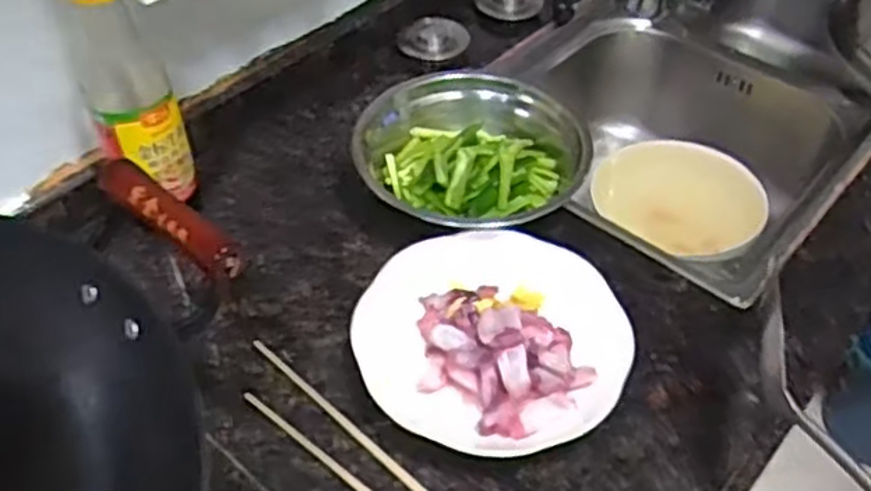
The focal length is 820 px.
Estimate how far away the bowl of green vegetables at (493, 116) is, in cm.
75.7
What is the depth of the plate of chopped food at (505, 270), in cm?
65.0
